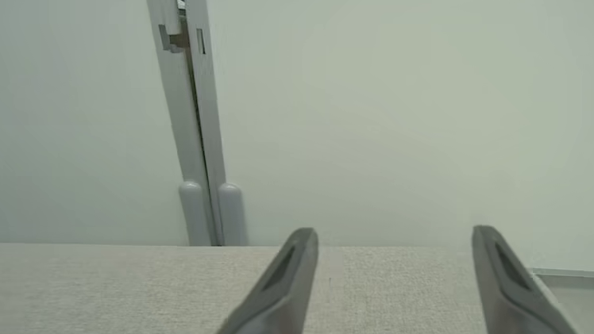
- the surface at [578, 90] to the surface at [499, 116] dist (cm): 14
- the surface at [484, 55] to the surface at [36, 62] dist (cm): 68
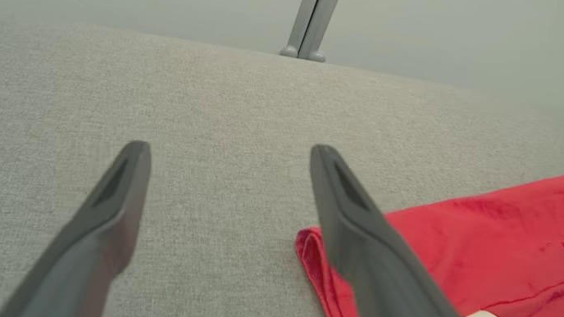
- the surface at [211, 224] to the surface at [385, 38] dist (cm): 78
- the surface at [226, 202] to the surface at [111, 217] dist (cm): 20
